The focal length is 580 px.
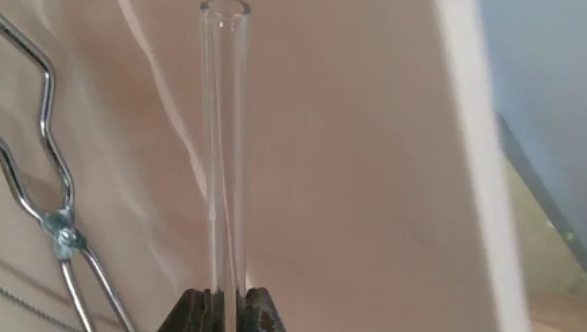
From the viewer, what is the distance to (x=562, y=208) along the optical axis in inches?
18.16

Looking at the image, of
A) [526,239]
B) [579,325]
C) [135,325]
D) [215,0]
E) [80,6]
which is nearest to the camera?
[215,0]

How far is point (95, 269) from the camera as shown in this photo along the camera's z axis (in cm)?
21.2

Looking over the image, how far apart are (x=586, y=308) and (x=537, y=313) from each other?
0.086 meters

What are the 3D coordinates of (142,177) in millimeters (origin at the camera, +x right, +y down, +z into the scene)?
(-57, 4, 213)

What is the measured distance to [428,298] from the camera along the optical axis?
144mm

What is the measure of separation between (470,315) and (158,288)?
13.6 centimetres

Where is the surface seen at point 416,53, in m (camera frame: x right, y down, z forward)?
(0.023, -0.021, 0.112)

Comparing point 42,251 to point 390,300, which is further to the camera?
point 42,251

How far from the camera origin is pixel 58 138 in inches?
7.77

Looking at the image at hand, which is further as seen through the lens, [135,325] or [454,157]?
[135,325]

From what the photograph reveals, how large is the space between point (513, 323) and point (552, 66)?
235 mm

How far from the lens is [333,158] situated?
0.141m

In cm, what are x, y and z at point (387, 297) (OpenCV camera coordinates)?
(2.5, 3.5, 15.4)

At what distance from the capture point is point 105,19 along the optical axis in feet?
0.587

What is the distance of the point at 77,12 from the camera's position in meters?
0.185

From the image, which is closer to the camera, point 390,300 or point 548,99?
point 390,300

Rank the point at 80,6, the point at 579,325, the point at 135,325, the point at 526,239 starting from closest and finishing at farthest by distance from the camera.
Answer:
the point at 80,6, the point at 135,325, the point at 579,325, the point at 526,239

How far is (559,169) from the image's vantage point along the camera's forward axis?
430 millimetres

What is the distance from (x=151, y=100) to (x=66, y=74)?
3.4 cm

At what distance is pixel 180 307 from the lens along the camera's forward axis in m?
0.121

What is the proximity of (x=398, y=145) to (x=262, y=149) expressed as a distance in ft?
0.145

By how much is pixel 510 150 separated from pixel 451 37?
0.326m
